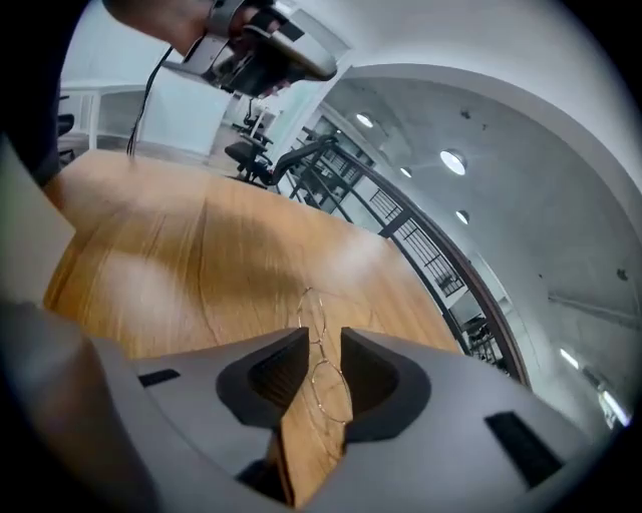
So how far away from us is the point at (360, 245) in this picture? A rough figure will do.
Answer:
42 centimeters
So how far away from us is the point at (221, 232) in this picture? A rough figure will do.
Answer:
17 centimeters
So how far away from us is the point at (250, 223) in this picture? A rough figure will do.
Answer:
21 centimeters
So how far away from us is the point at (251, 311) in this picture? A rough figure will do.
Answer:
13 centimeters
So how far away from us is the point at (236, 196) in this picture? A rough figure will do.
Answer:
23 centimeters
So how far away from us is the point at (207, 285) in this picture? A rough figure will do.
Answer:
12 centimeters
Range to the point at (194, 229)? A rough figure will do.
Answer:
14 centimeters
